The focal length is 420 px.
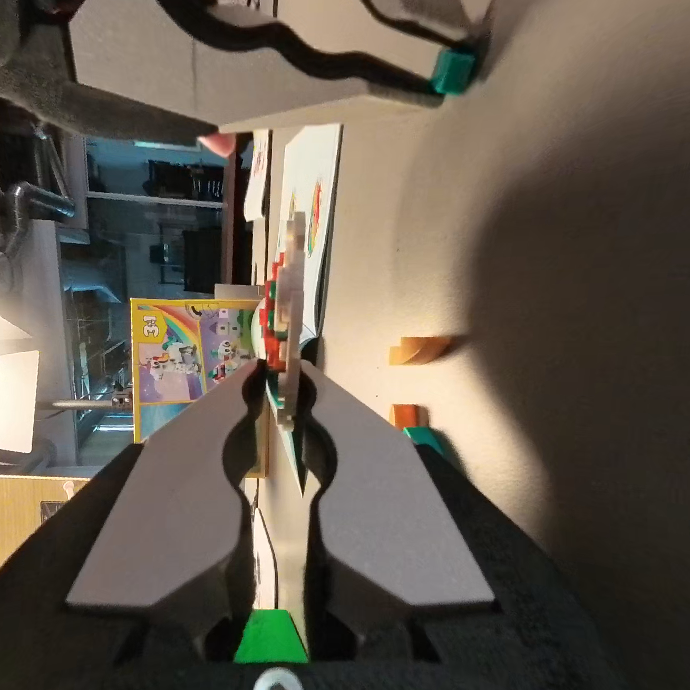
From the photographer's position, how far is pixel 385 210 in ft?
0.591

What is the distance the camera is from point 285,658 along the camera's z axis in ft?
0.811

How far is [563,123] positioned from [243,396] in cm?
8.9

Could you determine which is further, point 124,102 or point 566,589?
point 124,102

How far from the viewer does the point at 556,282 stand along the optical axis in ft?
0.313

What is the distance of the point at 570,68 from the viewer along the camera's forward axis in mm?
99

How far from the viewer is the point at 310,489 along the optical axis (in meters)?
0.269

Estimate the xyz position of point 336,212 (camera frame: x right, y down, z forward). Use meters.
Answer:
(-0.008, -0.068, 0.243)

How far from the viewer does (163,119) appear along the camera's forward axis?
12.8 cm

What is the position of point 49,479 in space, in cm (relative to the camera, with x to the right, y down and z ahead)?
(-31.7, 14.4, 39.5)

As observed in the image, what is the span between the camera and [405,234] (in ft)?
0.531

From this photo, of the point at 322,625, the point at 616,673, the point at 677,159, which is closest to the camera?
the point at 616,673

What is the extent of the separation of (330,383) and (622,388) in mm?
64

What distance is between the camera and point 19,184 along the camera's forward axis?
4.077 m

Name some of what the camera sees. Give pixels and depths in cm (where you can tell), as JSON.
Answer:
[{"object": "white round plate", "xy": [292, 317], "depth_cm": 10.0}, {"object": "table", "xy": [599, 175], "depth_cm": 8.9}, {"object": "instruction booklet", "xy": [316, 207]}, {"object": "green brick", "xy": [452, 73], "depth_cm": 12.7}]

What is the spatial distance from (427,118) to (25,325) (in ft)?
18.284

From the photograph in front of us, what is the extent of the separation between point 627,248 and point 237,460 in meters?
0.083

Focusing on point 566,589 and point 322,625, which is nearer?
point 566,589
